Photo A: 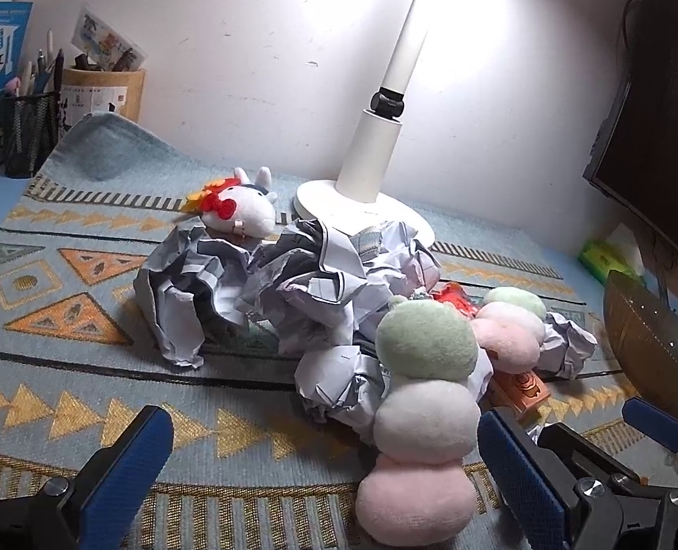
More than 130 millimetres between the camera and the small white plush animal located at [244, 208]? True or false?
True.
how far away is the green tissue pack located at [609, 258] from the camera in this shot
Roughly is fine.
582 millimetres.
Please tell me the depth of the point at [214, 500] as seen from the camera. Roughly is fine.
121 millimetres.
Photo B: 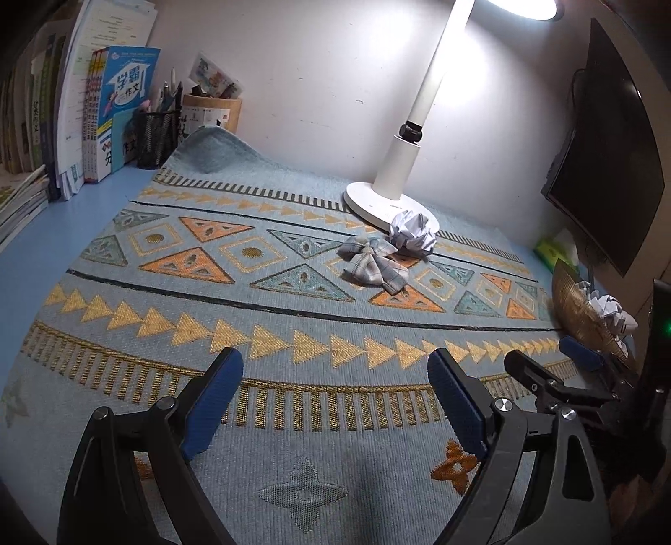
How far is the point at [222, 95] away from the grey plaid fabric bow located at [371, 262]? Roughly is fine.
310 millimetres.
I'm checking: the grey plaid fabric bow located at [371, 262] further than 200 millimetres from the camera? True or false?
True.
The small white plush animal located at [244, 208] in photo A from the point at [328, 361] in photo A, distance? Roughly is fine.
159 millimetres.
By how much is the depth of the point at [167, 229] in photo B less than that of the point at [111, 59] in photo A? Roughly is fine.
52 millimetres.
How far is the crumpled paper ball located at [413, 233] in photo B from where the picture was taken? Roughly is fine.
278 millimetres.
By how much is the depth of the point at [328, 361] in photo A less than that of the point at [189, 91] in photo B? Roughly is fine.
117 millimetres.
